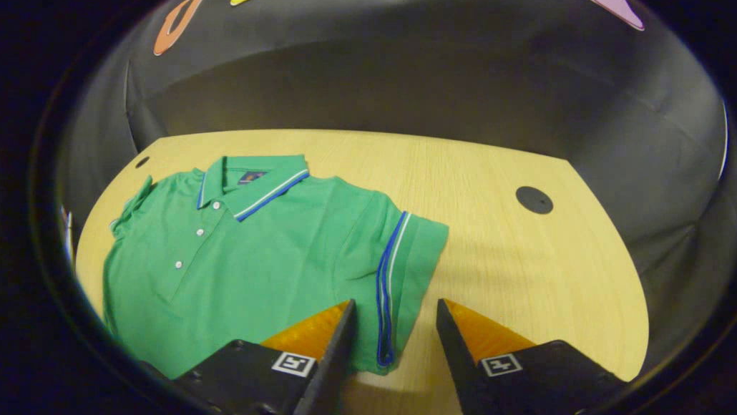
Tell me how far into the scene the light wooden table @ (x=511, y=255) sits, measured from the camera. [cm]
17.5 centimeters.
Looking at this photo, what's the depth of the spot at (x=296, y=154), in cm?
31.5 centimeters.
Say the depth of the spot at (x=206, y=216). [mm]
217 millimeters.
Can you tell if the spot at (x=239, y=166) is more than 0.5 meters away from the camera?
No.
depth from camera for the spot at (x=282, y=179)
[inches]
10.0 inches.
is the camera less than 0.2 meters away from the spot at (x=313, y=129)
No.
